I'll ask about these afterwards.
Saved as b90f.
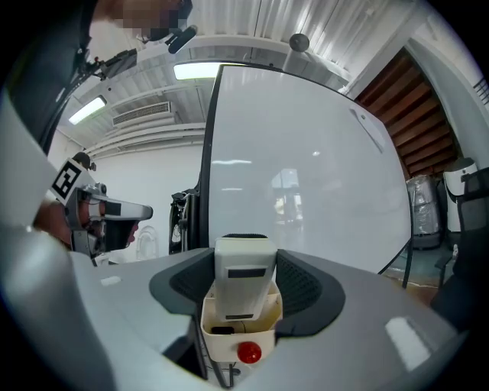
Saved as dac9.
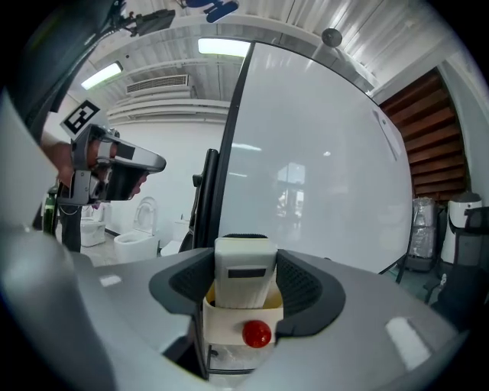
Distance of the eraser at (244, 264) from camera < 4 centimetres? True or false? false
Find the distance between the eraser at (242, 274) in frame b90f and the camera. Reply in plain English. Maybe 8.3 centimetres.
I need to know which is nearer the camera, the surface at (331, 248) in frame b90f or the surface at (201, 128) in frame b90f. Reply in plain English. The surface at (331, 248) in frame b90f is nearer.
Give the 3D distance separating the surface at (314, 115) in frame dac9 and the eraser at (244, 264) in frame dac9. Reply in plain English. My estimate is 35.9 centimetres.
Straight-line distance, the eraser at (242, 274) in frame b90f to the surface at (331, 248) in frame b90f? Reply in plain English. It comes to 27.3 centimetres.
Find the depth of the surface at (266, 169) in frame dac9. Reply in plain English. Somewhere near 21.3 centimetres.
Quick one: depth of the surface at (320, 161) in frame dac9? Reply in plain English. Maybe 23.3 centimetres.
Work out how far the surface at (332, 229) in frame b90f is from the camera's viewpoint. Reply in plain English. The surface at (332, 229) in frame b90f sits about 24.3 centimetres away.
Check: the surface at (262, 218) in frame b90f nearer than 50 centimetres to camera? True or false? true
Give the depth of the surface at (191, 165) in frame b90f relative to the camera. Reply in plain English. Maybe 205.1 centimetres.
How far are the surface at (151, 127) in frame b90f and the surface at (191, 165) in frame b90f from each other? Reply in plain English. The distance is about 104.9 centimetres.
